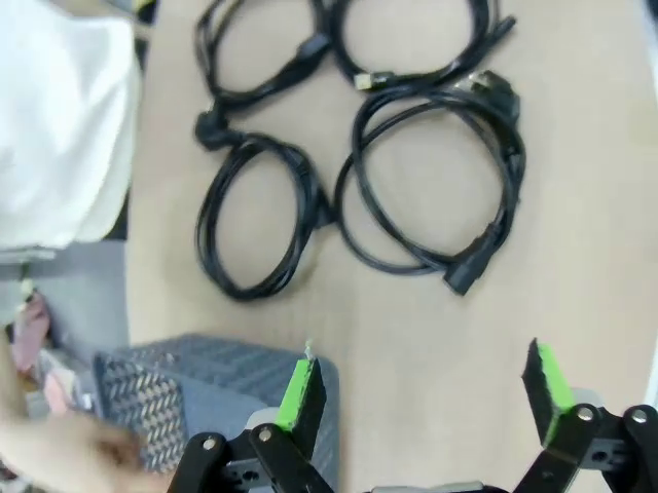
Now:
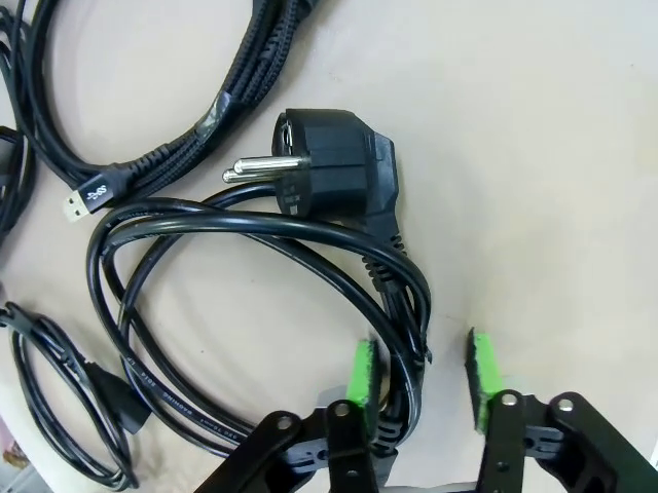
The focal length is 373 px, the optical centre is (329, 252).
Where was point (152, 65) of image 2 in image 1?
[417, 41]
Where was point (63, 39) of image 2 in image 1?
[358, 8]
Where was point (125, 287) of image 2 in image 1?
[360, 141]
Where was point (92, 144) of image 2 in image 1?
[368, 65]
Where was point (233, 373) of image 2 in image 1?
[410, 204]
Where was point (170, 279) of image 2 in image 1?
[393, 142]
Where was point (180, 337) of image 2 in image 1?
[384, 176]
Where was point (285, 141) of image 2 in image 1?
[484, 86]
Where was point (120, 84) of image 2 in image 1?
[396, 44]
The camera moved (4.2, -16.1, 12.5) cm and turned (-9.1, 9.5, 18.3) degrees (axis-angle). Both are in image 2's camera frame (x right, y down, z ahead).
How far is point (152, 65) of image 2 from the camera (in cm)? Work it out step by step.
Same point in image 1: (417, 41)
Lens distortion: too large to triangulate
Estimated depth ≈ 14.0 cm
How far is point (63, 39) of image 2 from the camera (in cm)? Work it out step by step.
Same point in image 1: (358, 8)
Lens distortion: too large to triangulate
Estimated depth ≈ 14.2 cm
